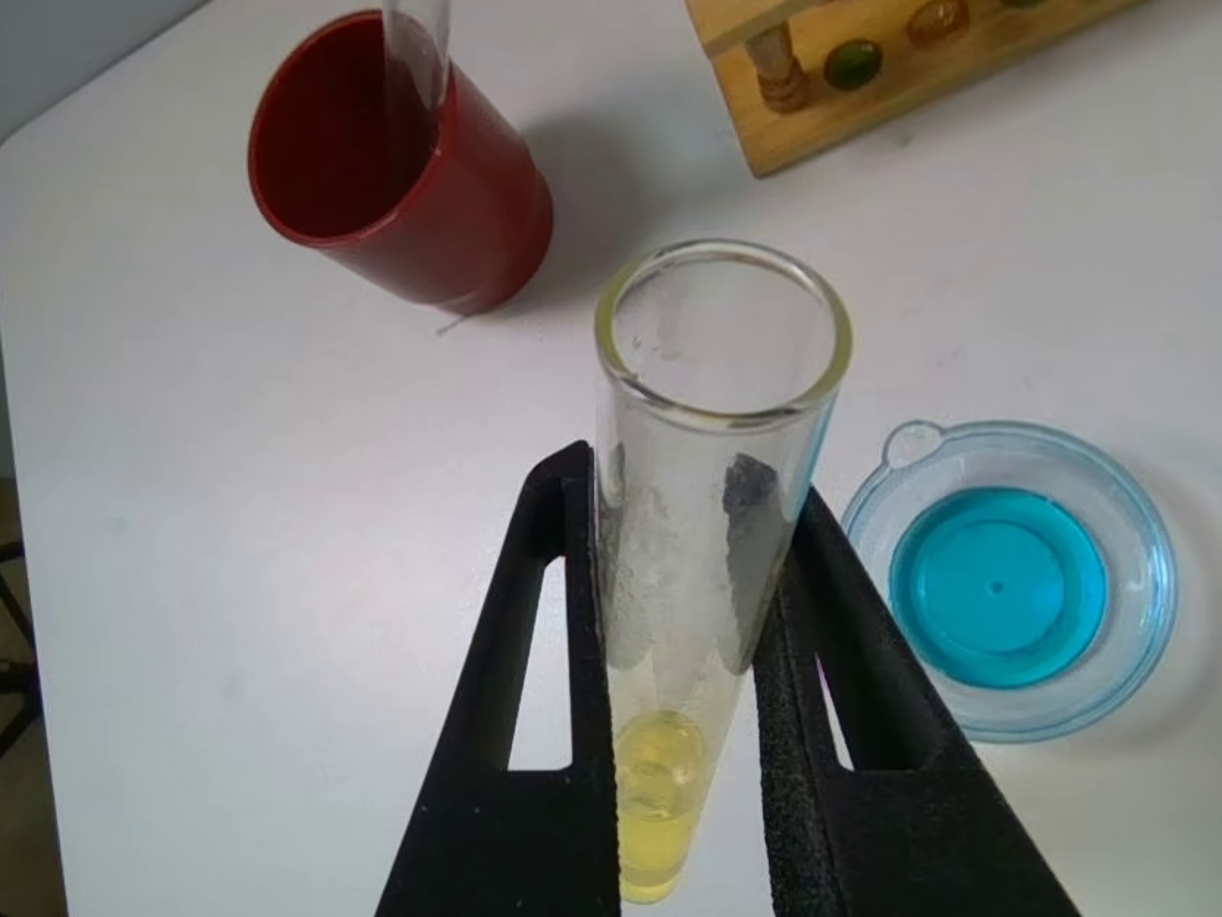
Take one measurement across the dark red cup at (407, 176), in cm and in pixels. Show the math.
Actual size ≈ 11.3 cm
Endpoints: (270, 83), (538, 265)
Apparent size = √((538 - 270)² + (265 - 83)²) = 324 px
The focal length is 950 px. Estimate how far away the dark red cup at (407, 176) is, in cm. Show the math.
Distance = focal length × actual size / apparent size = 950 × 11.3 / 324 = 33.1 cm
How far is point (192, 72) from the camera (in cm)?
47.6
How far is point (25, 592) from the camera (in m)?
1.57
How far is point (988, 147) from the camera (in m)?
0.32
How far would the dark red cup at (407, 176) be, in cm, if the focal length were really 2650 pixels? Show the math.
Distance = focal length × actual size / apparent size = 2650 × 11.3 / 324 = 92.4 cm
